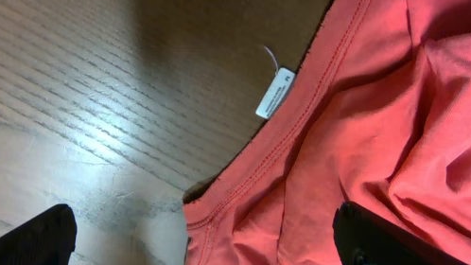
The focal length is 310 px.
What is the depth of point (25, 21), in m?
0.159
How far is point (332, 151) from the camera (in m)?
0.179
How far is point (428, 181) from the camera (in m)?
0.179
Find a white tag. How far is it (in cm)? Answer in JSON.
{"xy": [280, 86], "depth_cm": 18.5}
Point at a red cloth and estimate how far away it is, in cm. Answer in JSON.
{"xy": [378, 137], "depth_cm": 17.1}
